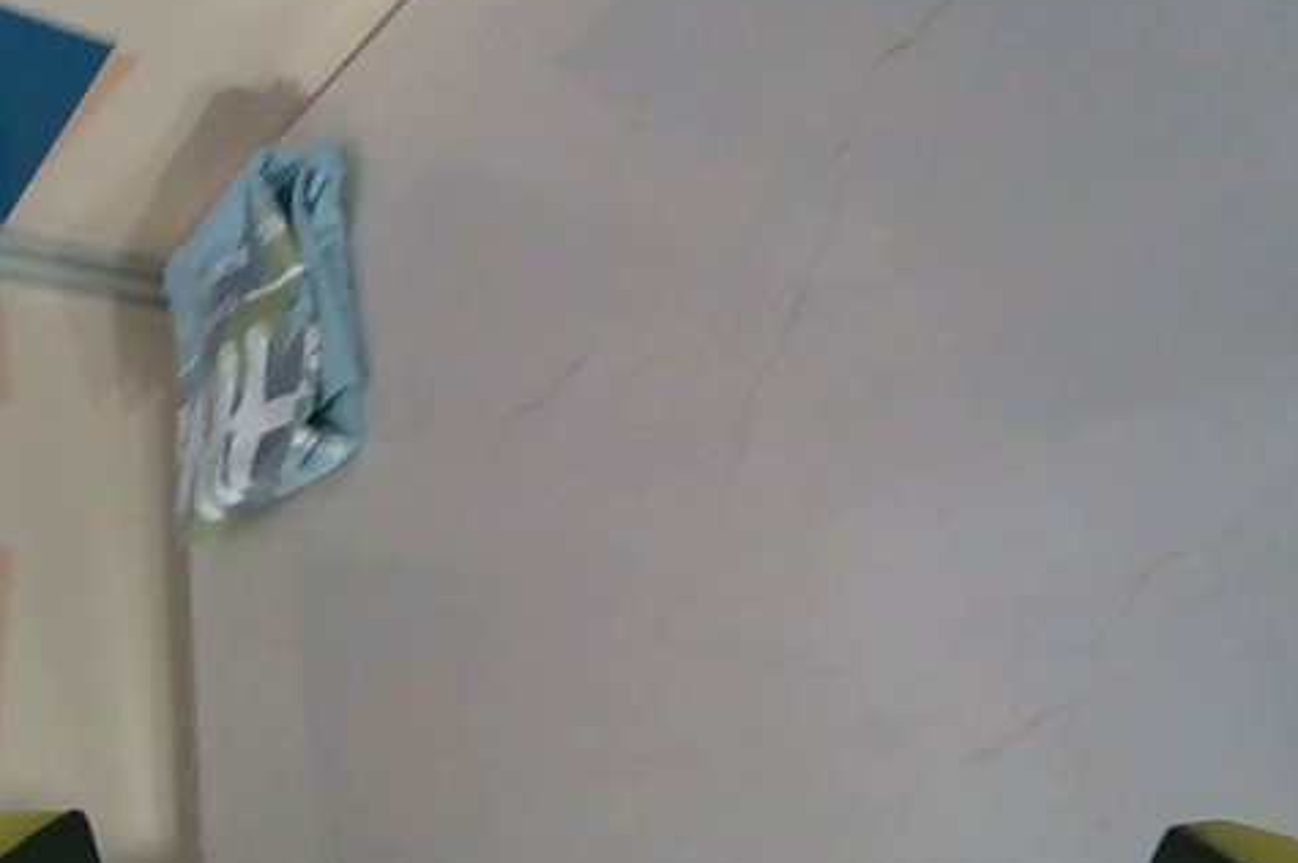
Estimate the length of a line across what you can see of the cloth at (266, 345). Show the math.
Physical size ≈ 21.9 cm
Opposite edges: (257, 154), (275, 501)
Size in the image = √((275 − 257)² + (501 − 154)²) = 347 px
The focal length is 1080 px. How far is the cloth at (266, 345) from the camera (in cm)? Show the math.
Distance = focal length × physical size / size in the image = 1080 × 21.9 / 347 = 68.2 cm
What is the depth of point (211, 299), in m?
0.732
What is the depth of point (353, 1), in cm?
65.9
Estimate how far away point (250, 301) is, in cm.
68.7
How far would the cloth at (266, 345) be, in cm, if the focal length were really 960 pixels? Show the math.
Distance = focal length × physical size / size in the image = 960 × 21.9 / 347 = 60.6 cm
